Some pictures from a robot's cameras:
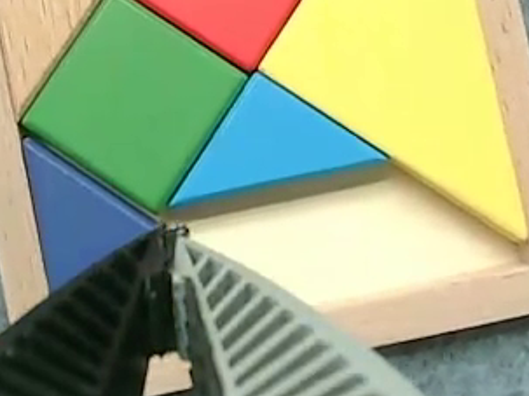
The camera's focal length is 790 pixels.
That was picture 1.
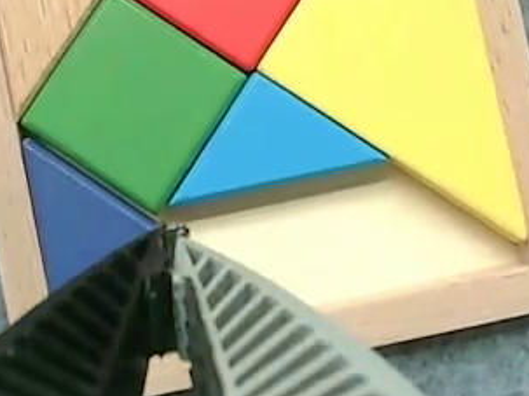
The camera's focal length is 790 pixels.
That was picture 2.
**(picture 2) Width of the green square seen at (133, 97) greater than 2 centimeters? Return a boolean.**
true

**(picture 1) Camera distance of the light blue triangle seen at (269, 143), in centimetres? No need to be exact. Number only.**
17

